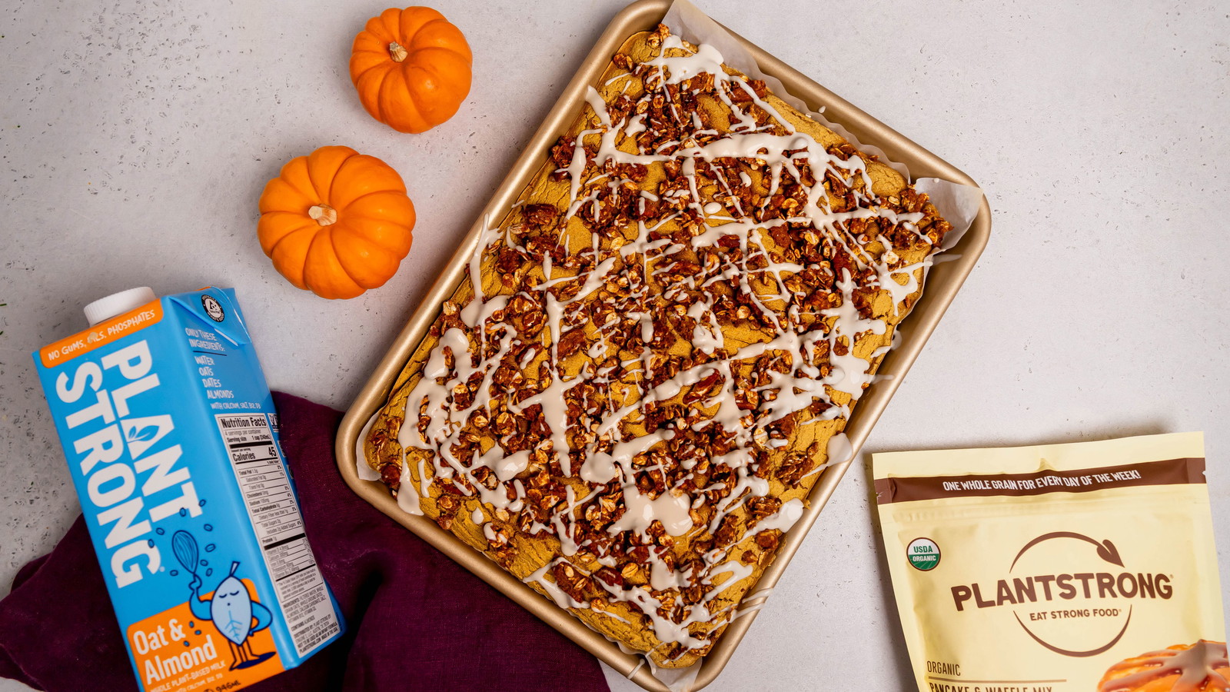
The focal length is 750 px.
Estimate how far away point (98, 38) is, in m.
0.479
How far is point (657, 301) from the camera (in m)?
0.416
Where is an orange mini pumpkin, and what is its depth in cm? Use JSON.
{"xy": [336, 222], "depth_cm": 42.7}
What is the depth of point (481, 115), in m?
0.475
